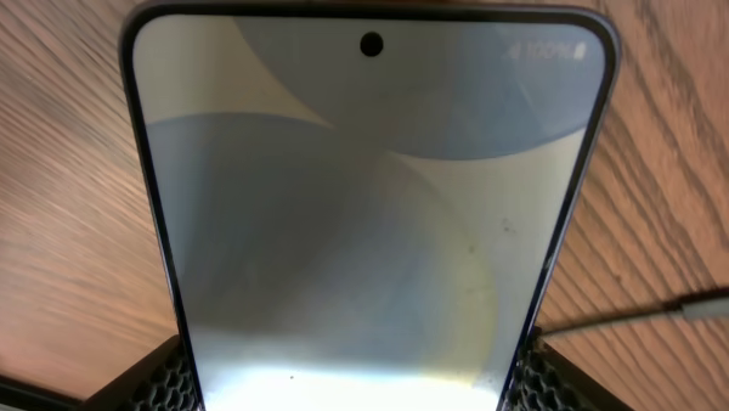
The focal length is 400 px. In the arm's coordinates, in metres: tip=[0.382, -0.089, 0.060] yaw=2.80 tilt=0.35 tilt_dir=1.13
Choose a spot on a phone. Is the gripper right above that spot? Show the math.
Phone: at (366, 135)
Where the gripper would land: (337, 359)
Error right in the image: about 0.003 m
Error up in the image: about 0.054 m
Image right, in the arm's axes = (cos(yaw), sin(yaw)) = (cos(2.80), sin(2.80)) = (-0.942, 0.335)
Image up, in the arm's axes = (-sin(yaw), cos(yaw)) = (-0.335, -0.942)
Move = error right * image right + error up * image up = 0.003 * (-0.942, 0.335) + 0.054 * (-0.335, -0.942) = (-0.021, -0.050) m
Goal = tip + move = (0.382, -0.089) + (-0.021, -0.050) = (0.361, -0.139) m
Length of the move = sqrt((-0.021)^2 + (-0.050)^2) = 0.054 m
Lined up (within 0.02 m)? 0.054 >= 0.02, so no
